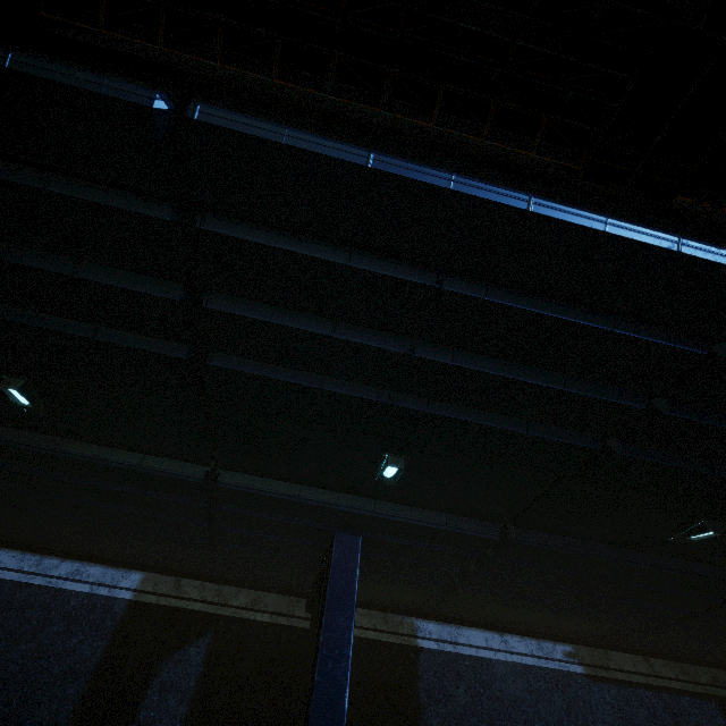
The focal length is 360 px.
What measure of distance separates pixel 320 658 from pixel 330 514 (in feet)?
7.40

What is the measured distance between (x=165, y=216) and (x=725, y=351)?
6.29 meters

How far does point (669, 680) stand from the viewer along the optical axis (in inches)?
453

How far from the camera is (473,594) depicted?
945 cm

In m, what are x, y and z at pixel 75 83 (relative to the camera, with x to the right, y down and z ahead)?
(-2.34, -2.28, 2.96)

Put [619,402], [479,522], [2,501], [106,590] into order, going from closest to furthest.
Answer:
[619,402]
[479,522]
[2,501]
[106,590]

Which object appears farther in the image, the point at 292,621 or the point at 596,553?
the point at 292,621

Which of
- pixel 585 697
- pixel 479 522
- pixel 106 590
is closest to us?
pixel 479 522

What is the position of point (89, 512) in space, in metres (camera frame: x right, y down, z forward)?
(-6.14, 3.34, 8.13)

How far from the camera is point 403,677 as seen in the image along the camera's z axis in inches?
396

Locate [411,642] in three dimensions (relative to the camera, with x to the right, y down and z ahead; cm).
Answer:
(142, 824, 1070)

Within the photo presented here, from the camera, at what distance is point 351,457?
20.8ft

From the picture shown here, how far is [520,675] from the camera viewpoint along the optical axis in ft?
35.1

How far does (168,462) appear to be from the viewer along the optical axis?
6.95 m

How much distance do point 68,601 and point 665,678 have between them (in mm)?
17892

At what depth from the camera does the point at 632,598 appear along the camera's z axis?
8.73 m

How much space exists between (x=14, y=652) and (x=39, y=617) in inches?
28.7

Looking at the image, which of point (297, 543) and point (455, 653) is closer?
point (297, 543)

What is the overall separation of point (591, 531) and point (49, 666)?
505 inches

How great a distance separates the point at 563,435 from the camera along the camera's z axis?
528 centimetres

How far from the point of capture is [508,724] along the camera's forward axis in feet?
32.3

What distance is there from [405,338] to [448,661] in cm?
1101

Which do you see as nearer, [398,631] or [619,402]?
[619,402]
